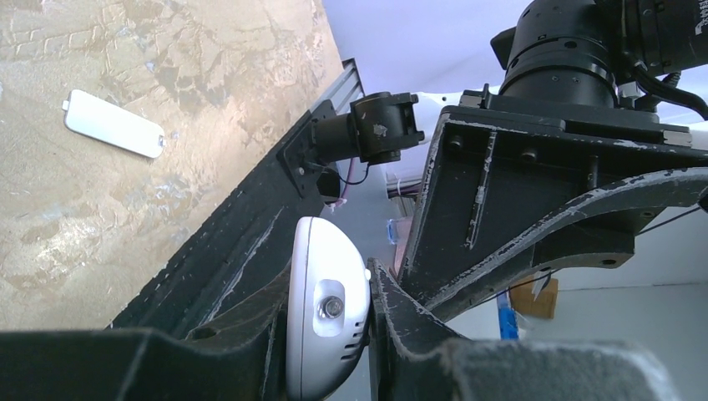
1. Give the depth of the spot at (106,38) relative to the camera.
9.6 in
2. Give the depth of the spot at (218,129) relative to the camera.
13.3 in
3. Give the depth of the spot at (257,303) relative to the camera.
3.6 in
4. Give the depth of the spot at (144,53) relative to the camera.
10.7 in
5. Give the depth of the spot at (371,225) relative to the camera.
27.7 in
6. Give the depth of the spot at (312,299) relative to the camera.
3.2 in
